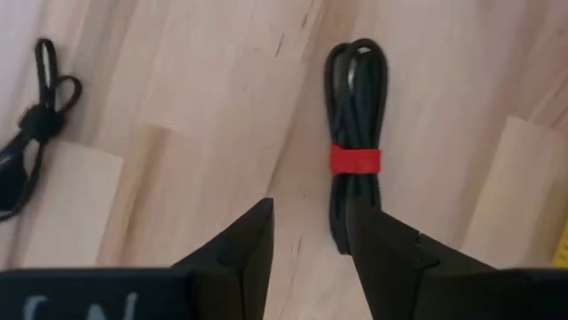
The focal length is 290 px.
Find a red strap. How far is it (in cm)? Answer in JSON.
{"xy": [350, 161], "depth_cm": 16.3}
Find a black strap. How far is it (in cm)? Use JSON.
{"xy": [42, 123], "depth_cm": 16.6}
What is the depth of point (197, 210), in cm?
18.7
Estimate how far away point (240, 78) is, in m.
0.18
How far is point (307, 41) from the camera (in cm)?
18.3
